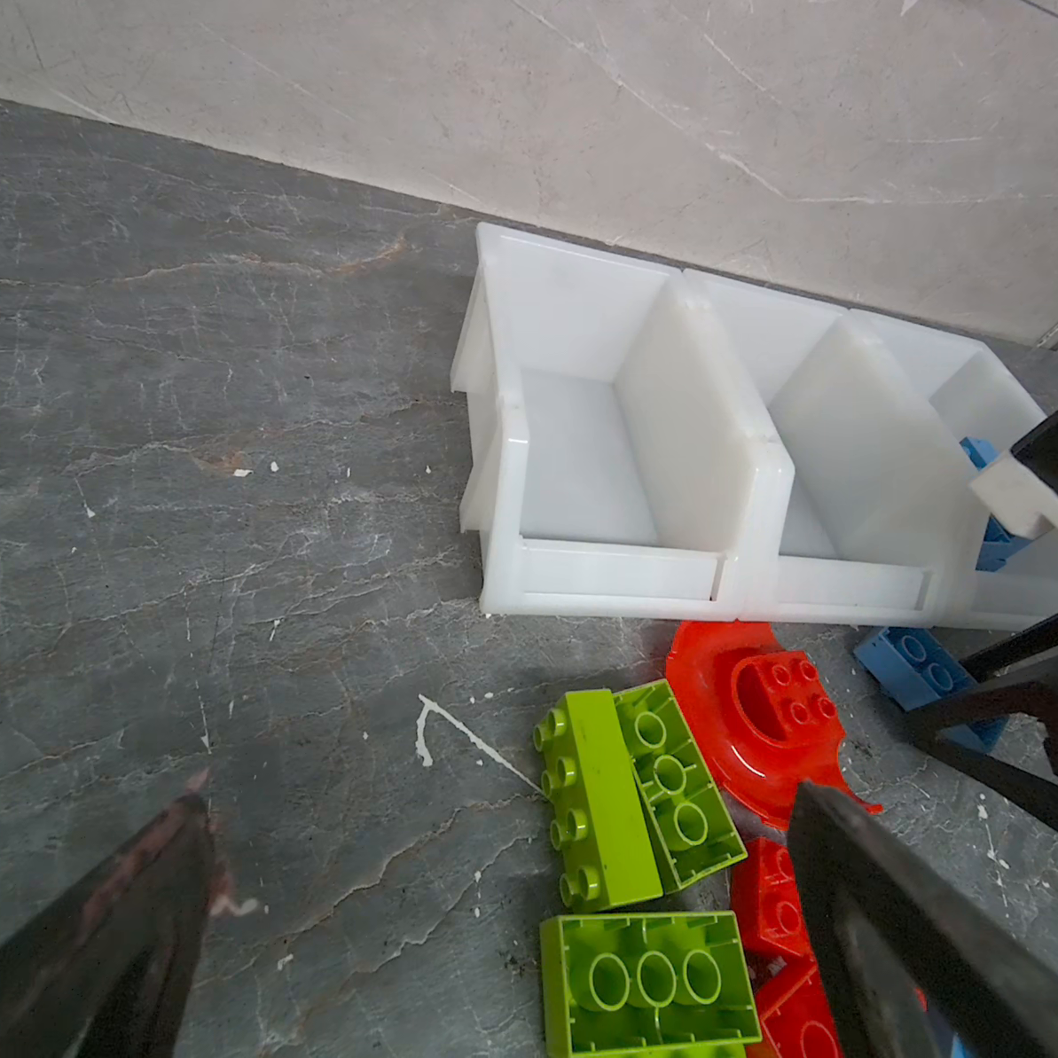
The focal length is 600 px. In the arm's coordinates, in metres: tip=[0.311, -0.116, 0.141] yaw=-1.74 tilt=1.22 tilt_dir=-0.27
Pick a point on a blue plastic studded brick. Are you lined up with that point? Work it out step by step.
Blue plastic studded brick: pixel (916, 671)
Where the gripper would land, going straight down: (395, 964)
Offset right in the picture ≈ 0.231 m
Offset up in the picture ≈ 0.106 m
Picture right, in the arm's axes = (cos(yaw), sin(yaw)) = (cos(-1.74), sin(-1.74)) = (-0.168, -0.986)
Picture up, in the arm's axes = (-sin(yaw), cos(yaw)) = (0.986, -0.168)
Move = offset right × picture right + offset up × picture up = 0.231 × (-0.168, -0.986) + 0.106 × (0.986, -0.168) = (0.066, -0.246) m
Goal = tip + move = (0.311, -0.116) + (0.066, -0.246) = (0.377, -0.362) m
Length of the move = √(0.066² + (-0.246)²) = 0.255 m
Lined up (within 0.02 m)? 0.255 ≥ 0.02, so no
